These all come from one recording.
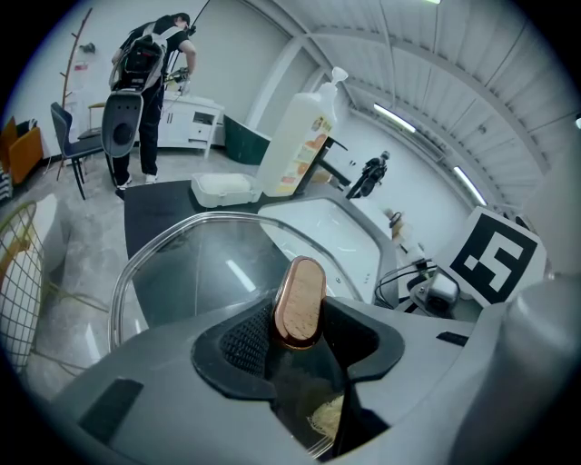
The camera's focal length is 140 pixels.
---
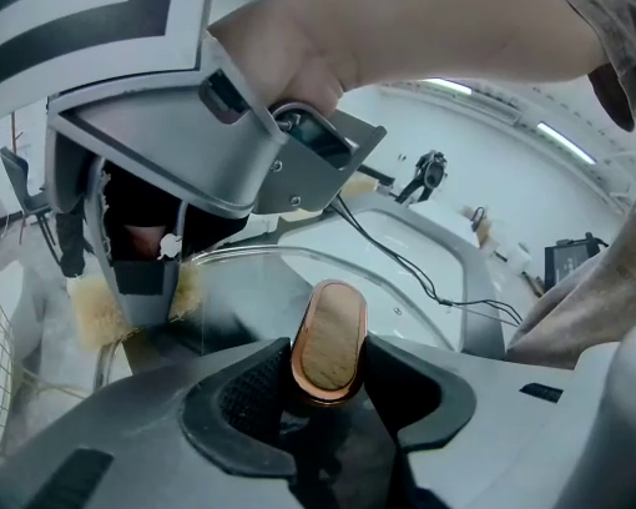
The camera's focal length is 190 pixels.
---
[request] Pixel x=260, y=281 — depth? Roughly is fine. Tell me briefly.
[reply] The camera is 20 centimetres from pixel x=260, y=281.
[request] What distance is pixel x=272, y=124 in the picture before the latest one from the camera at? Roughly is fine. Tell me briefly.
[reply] 268 centimetres from the camera.
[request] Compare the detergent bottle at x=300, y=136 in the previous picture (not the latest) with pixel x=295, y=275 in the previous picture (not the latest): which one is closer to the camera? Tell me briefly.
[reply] The nearer one is pixel x=295, y=275 in the previous picture (not the latest).
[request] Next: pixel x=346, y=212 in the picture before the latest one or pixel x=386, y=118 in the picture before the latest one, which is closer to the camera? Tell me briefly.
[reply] pixel x=346, y=212 in the picture before the latest one
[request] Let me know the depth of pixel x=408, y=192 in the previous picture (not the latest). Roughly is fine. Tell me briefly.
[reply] Close to 326 centimetres.
